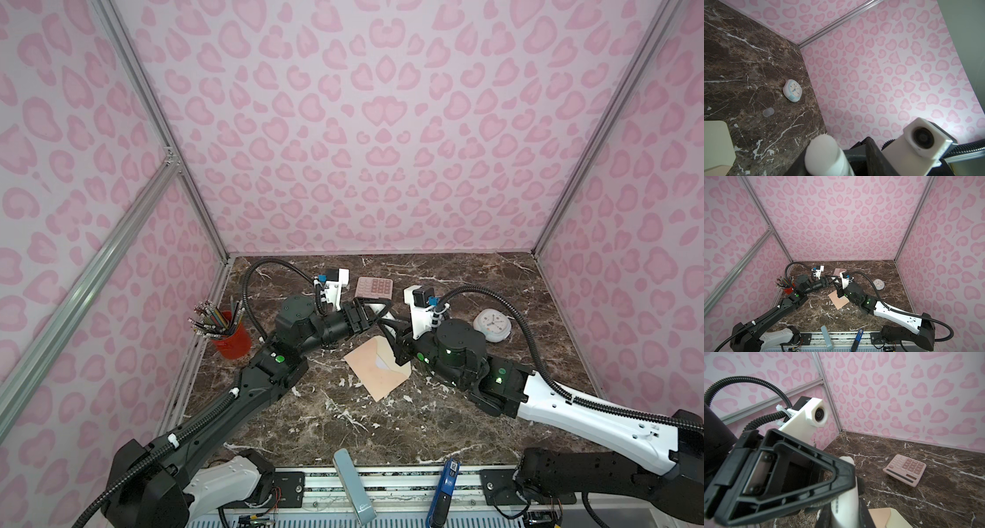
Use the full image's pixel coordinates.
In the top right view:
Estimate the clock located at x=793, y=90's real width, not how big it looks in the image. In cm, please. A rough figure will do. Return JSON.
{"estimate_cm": 9}
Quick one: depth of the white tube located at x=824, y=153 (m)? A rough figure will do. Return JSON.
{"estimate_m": 0.06}
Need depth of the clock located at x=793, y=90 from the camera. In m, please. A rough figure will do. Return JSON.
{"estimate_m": 0.48}
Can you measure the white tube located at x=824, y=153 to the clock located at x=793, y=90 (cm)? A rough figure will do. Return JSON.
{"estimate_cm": 47}
